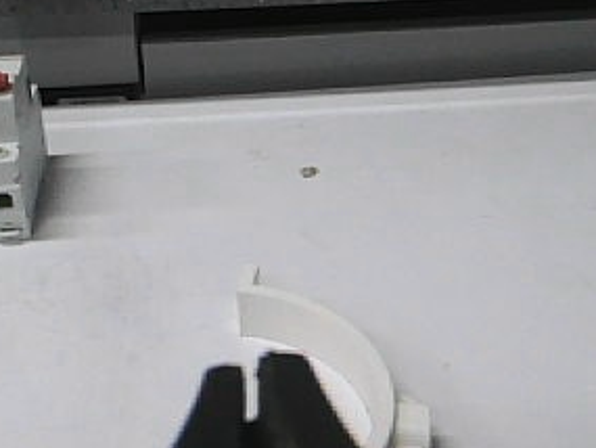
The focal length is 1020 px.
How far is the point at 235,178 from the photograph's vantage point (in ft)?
1.756

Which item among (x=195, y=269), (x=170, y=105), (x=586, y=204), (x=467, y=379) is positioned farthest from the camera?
(x=170, y=105)

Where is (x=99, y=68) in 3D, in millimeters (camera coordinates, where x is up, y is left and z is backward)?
(93, 119, -604)

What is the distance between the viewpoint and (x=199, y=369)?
405mm

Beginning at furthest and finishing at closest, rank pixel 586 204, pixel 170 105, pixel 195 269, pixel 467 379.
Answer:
1. pixel 170 105
2. pixel 586 204
3. pixel 195 269
4. pixel 467 379

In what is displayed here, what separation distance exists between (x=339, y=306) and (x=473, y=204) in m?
0.106

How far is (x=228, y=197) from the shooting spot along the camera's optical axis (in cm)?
51.9

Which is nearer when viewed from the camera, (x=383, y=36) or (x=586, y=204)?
(x=586, y=204)

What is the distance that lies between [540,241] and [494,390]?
108 mm

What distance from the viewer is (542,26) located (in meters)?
0.619

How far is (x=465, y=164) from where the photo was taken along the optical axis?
1.773 feet

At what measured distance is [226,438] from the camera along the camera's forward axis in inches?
3.75

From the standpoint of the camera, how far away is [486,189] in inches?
20.36

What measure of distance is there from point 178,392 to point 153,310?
55 millimetres

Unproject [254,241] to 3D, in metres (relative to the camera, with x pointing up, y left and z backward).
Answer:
(-0.008, 0.021, -0.483)

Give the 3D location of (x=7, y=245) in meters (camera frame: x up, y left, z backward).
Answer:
(-0.010, 0.138, -0.484)

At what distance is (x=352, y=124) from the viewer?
582 mm

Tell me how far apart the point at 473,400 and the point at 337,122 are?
23.8cm

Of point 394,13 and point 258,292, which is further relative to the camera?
point 394,13

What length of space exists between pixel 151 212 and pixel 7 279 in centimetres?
8.1

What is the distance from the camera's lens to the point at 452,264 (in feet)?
1.519

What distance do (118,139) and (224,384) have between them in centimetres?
48.0

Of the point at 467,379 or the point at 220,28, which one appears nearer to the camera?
the point at 467,379
